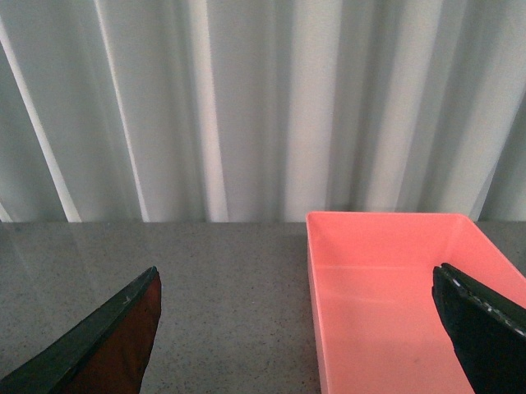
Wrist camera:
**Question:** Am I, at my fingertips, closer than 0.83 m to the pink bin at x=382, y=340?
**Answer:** yes

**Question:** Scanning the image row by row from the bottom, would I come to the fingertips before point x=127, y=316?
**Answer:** no

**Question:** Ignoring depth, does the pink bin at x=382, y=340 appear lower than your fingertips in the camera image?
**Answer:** yes

